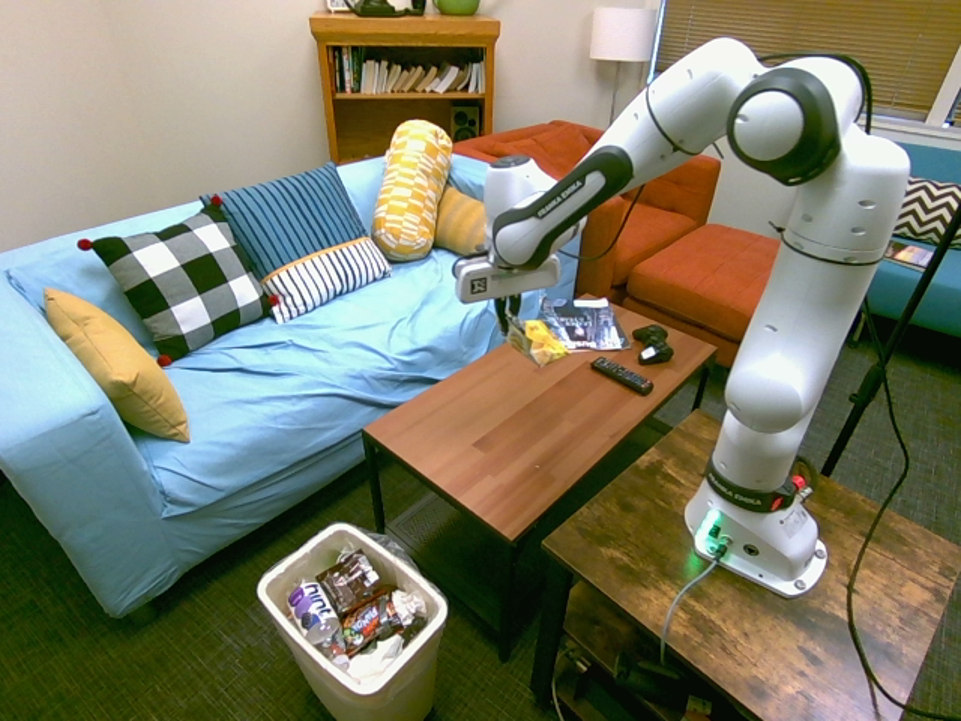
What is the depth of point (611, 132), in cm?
78.4
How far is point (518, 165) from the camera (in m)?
0.955
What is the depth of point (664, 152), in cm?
76.5
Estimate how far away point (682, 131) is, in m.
0.731
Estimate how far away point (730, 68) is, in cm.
67.9
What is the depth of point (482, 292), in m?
1.098
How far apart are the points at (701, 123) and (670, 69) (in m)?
0.076
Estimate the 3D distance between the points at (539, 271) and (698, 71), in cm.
47.7
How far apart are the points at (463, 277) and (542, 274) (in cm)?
15.8
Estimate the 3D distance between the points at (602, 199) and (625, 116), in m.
0.107
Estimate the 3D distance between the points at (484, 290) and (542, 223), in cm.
25.9
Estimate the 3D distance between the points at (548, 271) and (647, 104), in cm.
41.5
